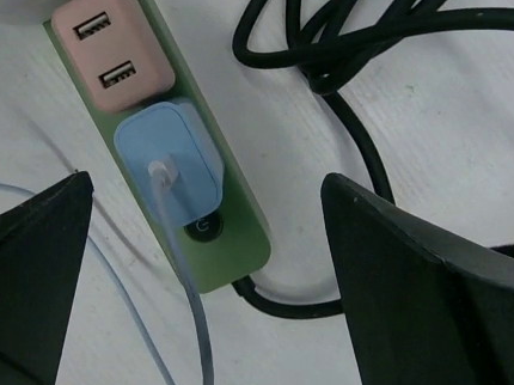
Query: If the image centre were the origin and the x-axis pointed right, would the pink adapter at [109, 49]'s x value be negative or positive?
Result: negative
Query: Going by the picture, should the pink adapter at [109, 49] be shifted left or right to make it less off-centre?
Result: right
